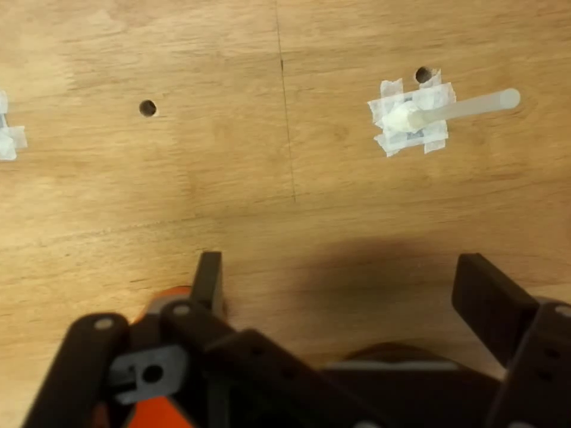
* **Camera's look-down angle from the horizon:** 72°
